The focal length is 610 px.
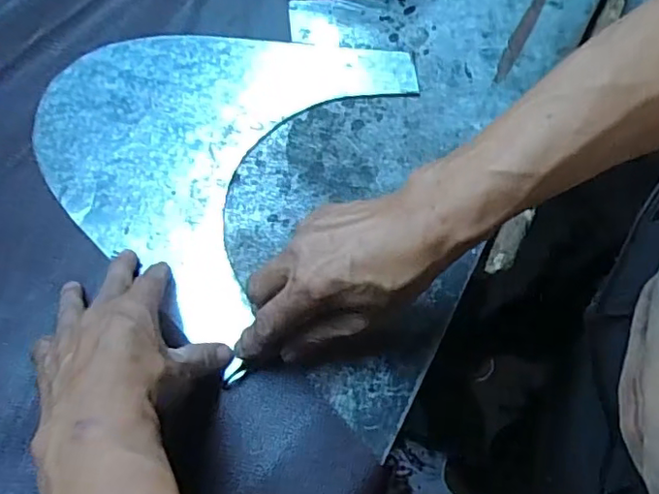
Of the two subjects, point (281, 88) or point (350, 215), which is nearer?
point (350, 215)

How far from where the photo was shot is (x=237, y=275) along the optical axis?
1.457 feet

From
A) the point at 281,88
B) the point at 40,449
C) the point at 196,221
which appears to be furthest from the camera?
the point at 281,88

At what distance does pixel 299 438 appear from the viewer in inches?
15.57

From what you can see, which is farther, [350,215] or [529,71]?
[529,71]

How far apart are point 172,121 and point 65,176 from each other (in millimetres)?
95

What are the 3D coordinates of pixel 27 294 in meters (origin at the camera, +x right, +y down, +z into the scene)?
(-0.220, 0.035, 0.443)

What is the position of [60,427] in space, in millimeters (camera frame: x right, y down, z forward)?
(-123, 82, 277)

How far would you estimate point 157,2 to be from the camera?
56.0 cm

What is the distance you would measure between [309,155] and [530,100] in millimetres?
199

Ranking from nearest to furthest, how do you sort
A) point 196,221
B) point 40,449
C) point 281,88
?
point 40,449 → point 196,221 → point 281,88

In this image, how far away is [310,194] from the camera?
47.3cm

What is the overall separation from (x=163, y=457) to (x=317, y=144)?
0.29 meters

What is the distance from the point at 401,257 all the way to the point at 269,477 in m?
0.17

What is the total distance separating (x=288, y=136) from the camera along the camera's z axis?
49.5 cm

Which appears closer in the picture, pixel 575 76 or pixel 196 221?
pixel 575 76

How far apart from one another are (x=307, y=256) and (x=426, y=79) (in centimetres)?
23.7

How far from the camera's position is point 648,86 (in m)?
0.31

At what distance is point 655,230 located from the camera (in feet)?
2.08

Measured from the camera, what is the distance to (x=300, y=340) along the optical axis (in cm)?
37.9

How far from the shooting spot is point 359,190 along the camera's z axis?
47.3 centimetres

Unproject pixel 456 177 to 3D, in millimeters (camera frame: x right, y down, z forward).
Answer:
(73, -40, 346)

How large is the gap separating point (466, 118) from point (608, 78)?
0.18m
